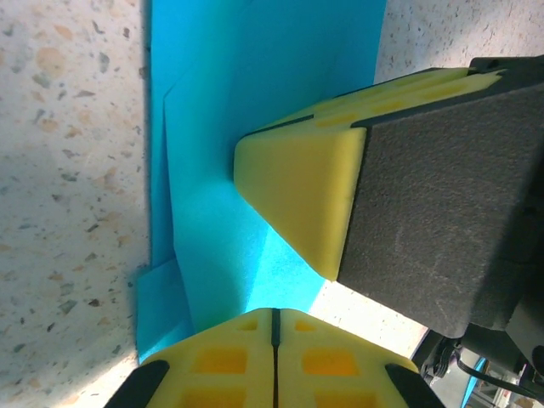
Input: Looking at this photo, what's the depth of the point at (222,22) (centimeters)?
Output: 7.9 centimeters
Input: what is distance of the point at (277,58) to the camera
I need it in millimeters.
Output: 95 millimeters
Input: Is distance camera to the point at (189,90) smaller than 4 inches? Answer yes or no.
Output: yes
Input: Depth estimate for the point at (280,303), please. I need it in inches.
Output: 5.1 inches
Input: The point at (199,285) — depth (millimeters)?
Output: 98 millimeters
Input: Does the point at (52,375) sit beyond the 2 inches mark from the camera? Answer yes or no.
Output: yes
